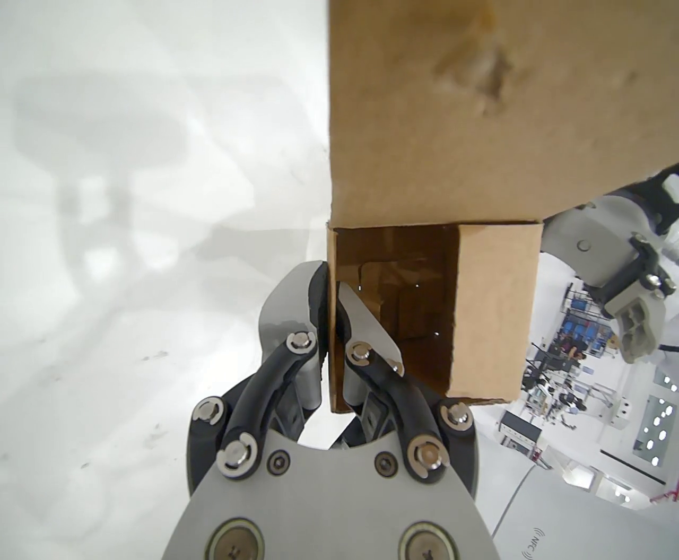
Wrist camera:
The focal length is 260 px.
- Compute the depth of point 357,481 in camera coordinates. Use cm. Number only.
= 5.5
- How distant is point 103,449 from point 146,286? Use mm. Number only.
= 107
